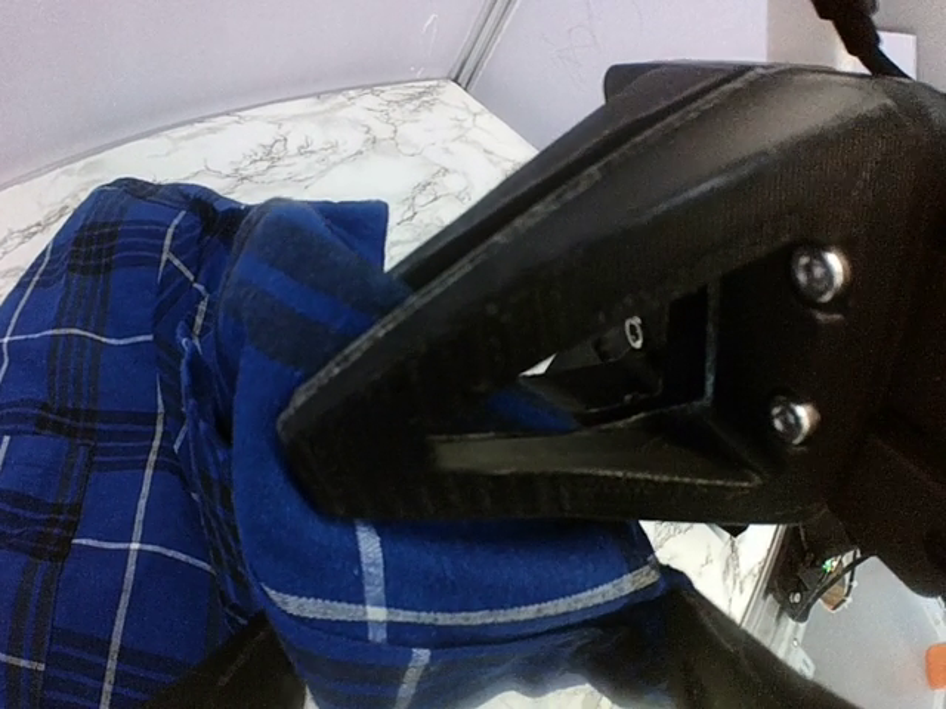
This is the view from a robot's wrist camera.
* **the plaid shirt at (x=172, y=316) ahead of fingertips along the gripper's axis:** 17 centimetres
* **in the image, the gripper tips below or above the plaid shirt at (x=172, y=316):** below
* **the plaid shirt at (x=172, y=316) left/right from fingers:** 18 centimetres left
